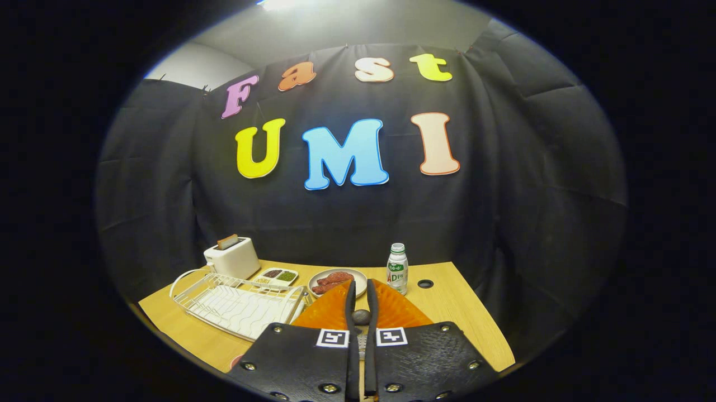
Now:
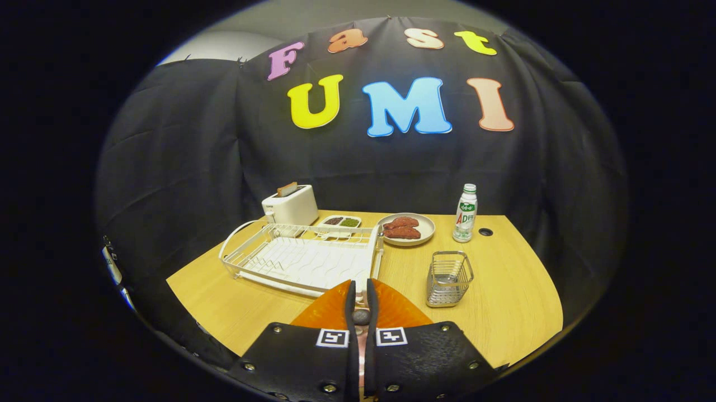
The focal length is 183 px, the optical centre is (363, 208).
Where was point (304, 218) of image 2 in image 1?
[242, 270]
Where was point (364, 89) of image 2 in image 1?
[304, 136]
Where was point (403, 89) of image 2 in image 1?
[341, 135]
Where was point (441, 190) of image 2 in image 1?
[379, 243]
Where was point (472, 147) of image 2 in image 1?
[412, 195]
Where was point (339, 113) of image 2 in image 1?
[279, 163]
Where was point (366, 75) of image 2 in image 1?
[309, 118]
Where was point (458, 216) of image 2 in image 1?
[388, 275]
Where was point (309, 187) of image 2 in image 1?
[248, 241]
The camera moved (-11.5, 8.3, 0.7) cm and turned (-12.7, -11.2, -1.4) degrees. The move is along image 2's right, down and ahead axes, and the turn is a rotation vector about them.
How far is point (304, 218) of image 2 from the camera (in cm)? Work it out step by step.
Same point in image 1: (242, 270)
Lens distortion: too large to triangulate
Estimated depth ≈ 65.5 cm
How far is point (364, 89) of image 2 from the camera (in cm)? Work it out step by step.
Same point in image 1: (304, 136)
Lens distortion: too large to triangulate
Estimated depth ≈ 61.7 cm
